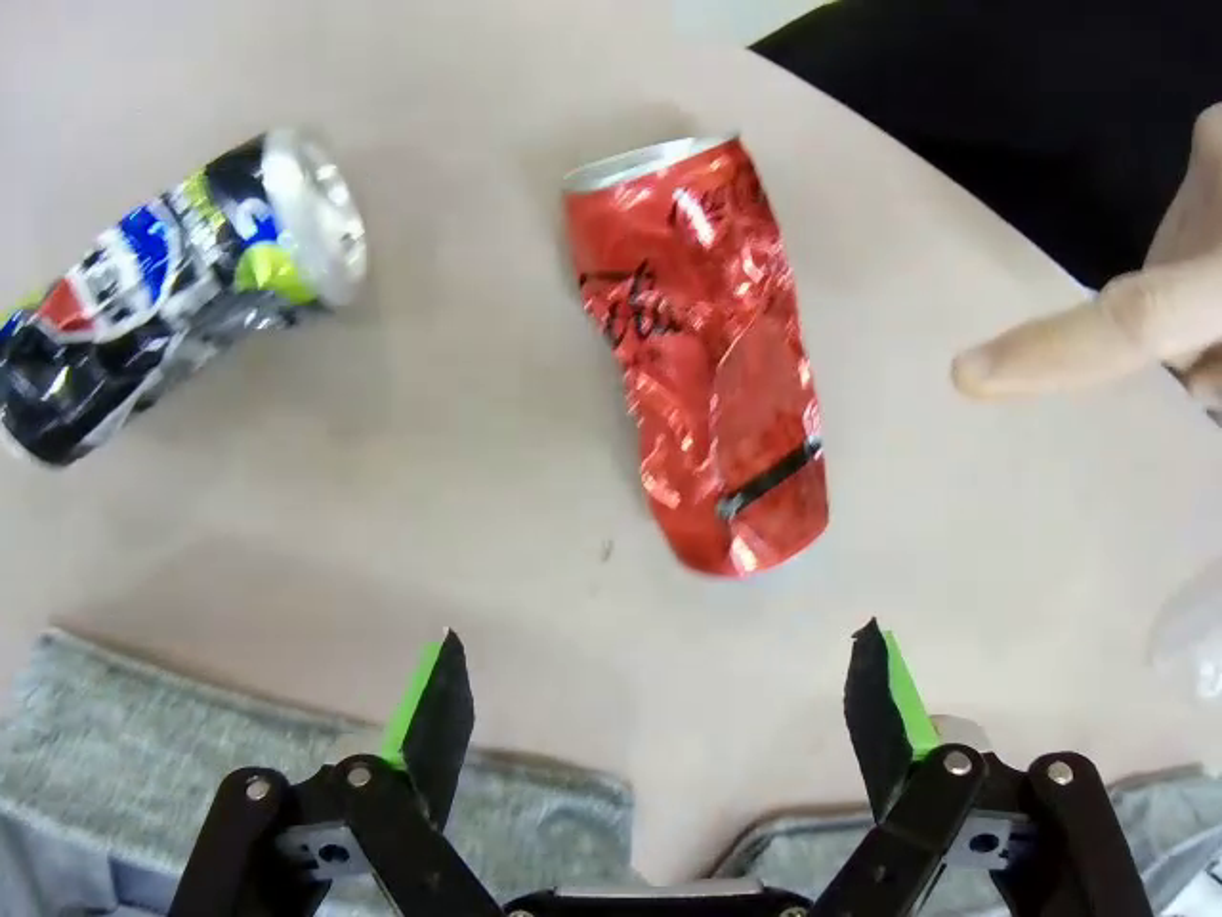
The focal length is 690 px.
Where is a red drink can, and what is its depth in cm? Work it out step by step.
Position in the image: (697, 352)
Endpoints: (624, 383), (799, 330)
Size in pixels = √((799 − 624)² + (383 − 330)²) = 183 px
Actual size ≈ 5.2 cm
Distance = focal length × actual size ÷ size in pixels = 690 × 5.2 ÷ 183 = 19.6 cm
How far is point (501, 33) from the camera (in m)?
0.173
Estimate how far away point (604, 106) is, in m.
0.187
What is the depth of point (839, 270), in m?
0.221
